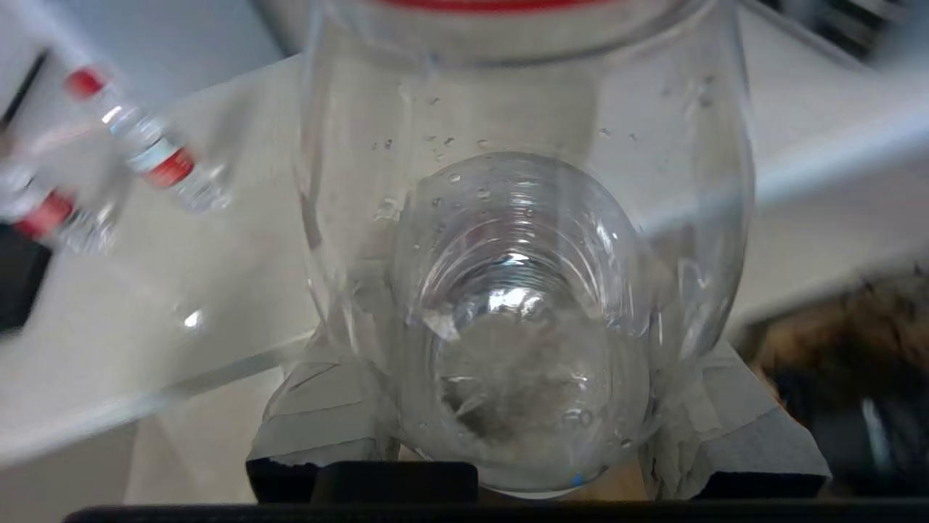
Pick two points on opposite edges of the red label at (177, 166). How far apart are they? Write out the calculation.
Real size ≈ 5.8 cm
Edges: (153, 184), (191, 156)
Size in pixels = √((191 − 153)² + (184 − 156)²) = 47 px
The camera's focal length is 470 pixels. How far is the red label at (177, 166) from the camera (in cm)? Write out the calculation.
Depth = focal length × real size / size in pixels = 470 × 5.8 / 47 = 58.0 cm
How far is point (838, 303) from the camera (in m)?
0.875
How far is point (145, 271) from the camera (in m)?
0.608
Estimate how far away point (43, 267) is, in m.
0.656
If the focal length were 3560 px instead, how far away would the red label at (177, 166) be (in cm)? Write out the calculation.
Depth = focal length × real size / size in pixels = 3560 × 5.8 / 47 = 439.3 cm
